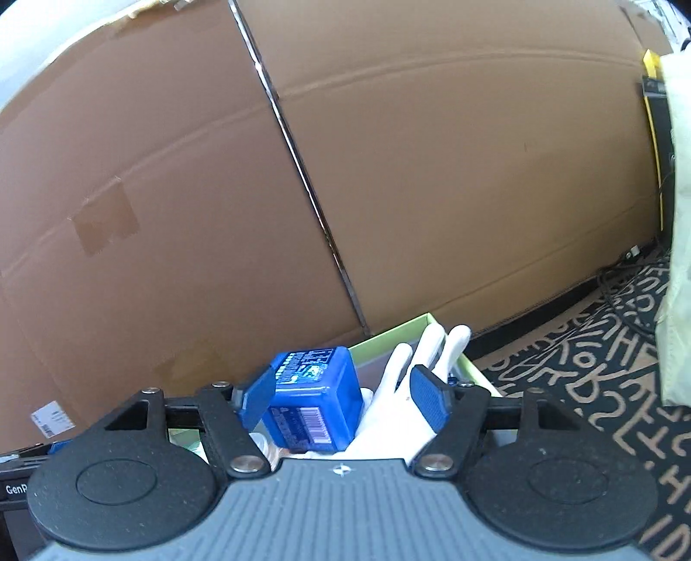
> Does the gap between the lens and point (467, 251) exceed 10 centimetres? Answer in JSON.
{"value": true}
> Which lies at a shorter distance from the camera: point (557, 306) or point (173, 289)? Answer in JSON.
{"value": "point (173, 289)"}
> Depth check: which is nearer the camera, point (298, 330) or point (552, 314)? Answer in JSON.
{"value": "point (298, 330)"}
> Tell me how far into the scene point (334, 279) sits, measured from the camera. [cm] Answer in JSON.
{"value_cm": 27.1}
> Based on this photo, what's the distance between point (173, 289) and point (298, 330)? [cm] Answer in JSON.
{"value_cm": 11.5}
> Checking: how far is point (400, 138) from my camera right now? [cm] Answer in JSON.
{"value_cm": 24.3}
